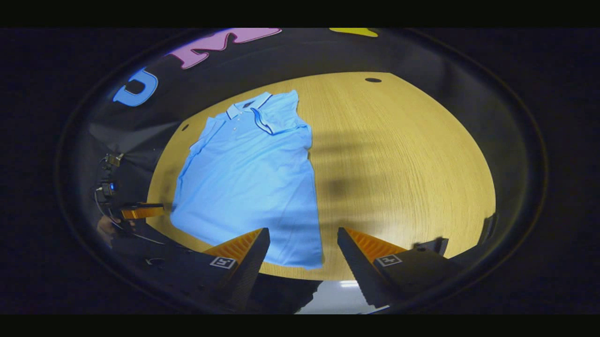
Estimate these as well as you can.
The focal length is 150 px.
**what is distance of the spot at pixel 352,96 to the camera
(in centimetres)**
~33.1 centimetres.

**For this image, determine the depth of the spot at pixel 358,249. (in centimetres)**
~9.8 centimetres.

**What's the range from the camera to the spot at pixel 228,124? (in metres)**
~0.417 metres.

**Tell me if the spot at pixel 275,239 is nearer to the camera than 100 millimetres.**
No.

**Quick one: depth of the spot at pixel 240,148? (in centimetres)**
~33.7 centimetres.

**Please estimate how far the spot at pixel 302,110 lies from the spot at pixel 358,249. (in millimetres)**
~361 millimetres.

